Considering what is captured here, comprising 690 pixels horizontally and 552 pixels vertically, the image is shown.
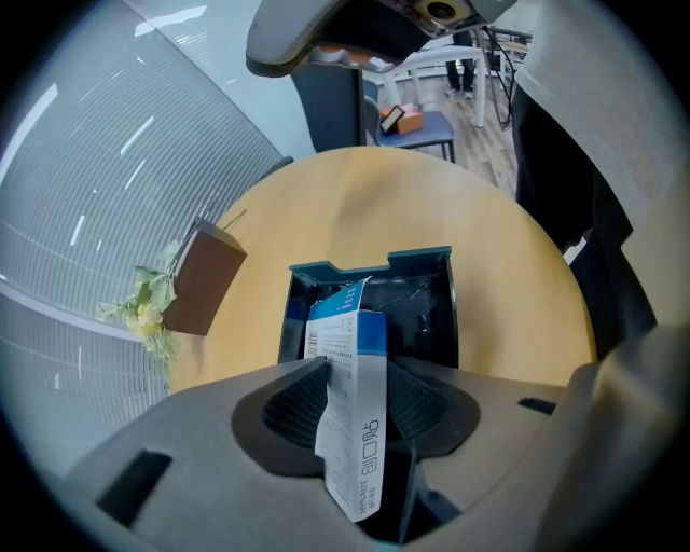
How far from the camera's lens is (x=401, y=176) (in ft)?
0.615

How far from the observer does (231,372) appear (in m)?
0.201

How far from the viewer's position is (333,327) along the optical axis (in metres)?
0.104

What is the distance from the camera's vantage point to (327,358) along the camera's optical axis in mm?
102

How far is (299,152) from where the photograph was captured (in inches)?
35.35

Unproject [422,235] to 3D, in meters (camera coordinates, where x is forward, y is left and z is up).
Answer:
(0.152, -0.072, 0.041)

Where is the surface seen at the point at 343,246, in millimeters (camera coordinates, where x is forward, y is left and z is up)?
(186, 7, 35)

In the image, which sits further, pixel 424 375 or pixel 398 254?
pixel 398 254

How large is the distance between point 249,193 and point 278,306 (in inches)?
14.97

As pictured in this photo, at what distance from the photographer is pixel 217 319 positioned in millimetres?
257

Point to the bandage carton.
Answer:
(350, 430)

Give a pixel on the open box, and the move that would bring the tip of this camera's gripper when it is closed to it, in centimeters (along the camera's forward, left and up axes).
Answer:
(354, 399), offset (-3.3, 0.5, -1.4)

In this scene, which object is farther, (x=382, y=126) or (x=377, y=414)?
(x=382, y=126)

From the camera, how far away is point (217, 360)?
0.736ft

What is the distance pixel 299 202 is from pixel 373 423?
297mm

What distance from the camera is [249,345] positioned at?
0.654ft

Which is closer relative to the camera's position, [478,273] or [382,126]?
[478,273]

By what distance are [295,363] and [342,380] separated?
2.9 centimetres

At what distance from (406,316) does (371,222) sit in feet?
0.365
